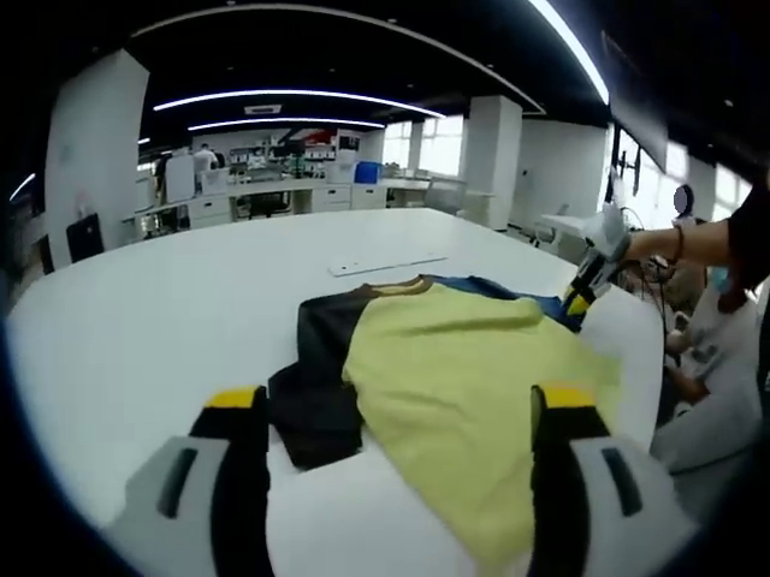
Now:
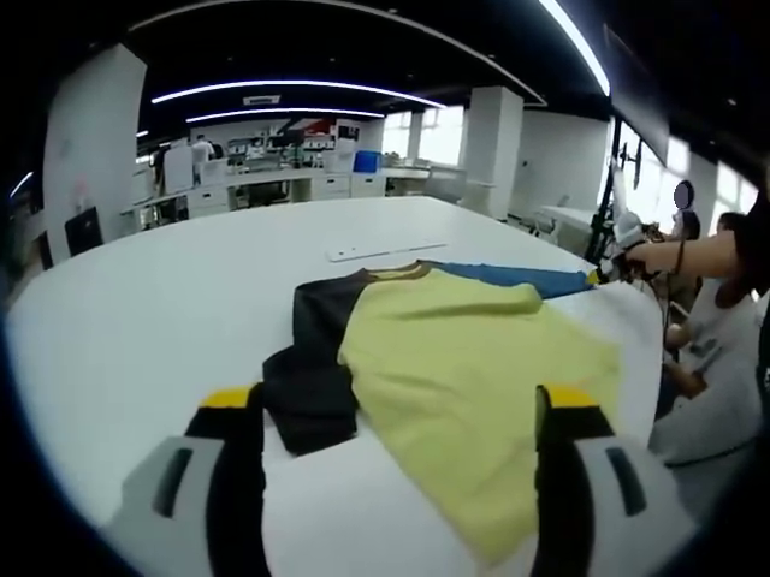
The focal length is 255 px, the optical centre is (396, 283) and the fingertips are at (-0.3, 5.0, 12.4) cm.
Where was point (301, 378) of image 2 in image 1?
[306, 395]
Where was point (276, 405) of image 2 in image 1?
[282, 421]
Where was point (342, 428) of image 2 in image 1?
[347, 444]
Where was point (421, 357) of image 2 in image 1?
[424, 374]
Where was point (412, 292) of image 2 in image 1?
[414, 308]
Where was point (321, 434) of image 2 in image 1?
[327, 450]
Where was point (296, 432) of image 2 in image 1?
[302, 448]
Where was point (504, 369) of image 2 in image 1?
[505, 384]
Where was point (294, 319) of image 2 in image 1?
[298, 335]
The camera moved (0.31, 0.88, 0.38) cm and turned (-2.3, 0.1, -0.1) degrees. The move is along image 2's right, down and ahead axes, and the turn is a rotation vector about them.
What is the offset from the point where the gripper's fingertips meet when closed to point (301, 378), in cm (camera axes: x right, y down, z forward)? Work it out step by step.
Match in image 1: (306, 395)
Lens distortion: too large to triangulate
Depth by eye ≈ 22.2 cm
Right of the camera ≈ -9.2 cm
Down from the camera ≈ 9.1 cm
Offset = (right, down, depth) − fingertips = (-9.2, 9.1, 22.2) − (-0.3, 5.0, 12.4) = (-8.9, 4.1, 9.8) cm
Between the fingers? no
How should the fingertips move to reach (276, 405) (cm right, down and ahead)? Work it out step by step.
Match in image 1: (282, 421)
Lens distortion: too large to triangulate
Depth by eye ≈ 18.7 cm
Right of the camera ≈ -10.5 cm
Down from the camera ≈ 10.6 cm
Offset = (right, down, depth) − fingertips = (-10.5, 10.6, 18.7) − (-0.3, 5.0, 12.4) = (-10.2, 5.6, 6.3) cm
Between the fingers? no
